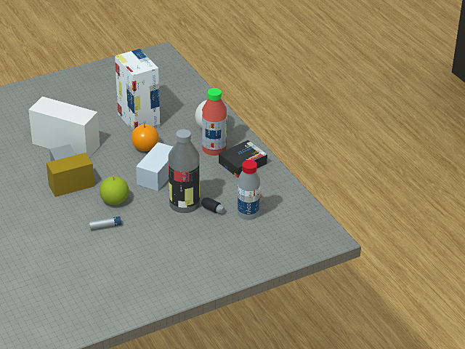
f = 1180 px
| sensor-to-battery at <104, 222> distance | 2.41 metres |
| camera-to-plug at <212, 205> distance | 2.45 metres |
| estimated 3D distance, the plug at <212, 205> to the box at <154, 167> | 0.16 metres |
| Distance (the battery at <104, 222>, the surface at <68, 158>) | 0.18 metres |
